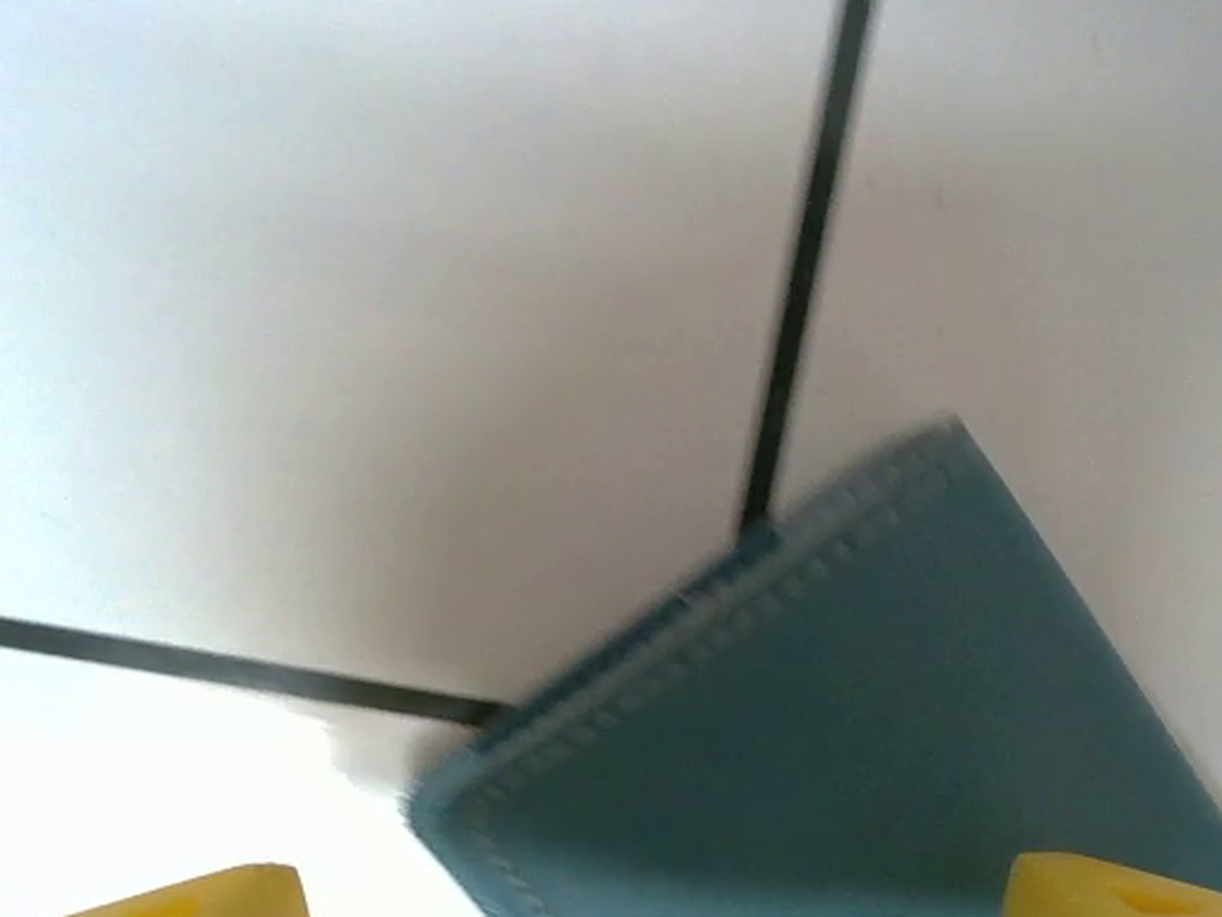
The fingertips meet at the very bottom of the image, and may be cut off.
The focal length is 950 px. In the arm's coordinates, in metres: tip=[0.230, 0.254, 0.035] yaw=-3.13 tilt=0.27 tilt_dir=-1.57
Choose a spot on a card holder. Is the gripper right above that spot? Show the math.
Card holder: pixel (876, 768)
Where the gripper would land: (653, 824)
Gap right in the picture ≈ 0.026 m
Gap up in the picture ≈ 0.006 m
Picture right, in the arm's axes = (cos(yaw), sin(yaw)) = (cos(-3.13), sin(-3.13)) = (-1.000, -0.012)
Picture up, in the arm's axes = (-sin(yaw), cos(yaw)) = (0.012, -1.000)
Move = gap right × picture right + gap up × picture up = 0.026 × (-1.000, -0.012) + 0.006 × (0.012, -1.000) = (-0.026, -0.006) m
New position = tip + move = (0.230, 0.254) + (-0.026, -0.006) = (0.204, 0.248) m
Length of the move = √((-0.026)² + (-0.006)²) = 0.027 m
Lined up (within 0.02 m)? 0.027 ≥ 0.02, so no
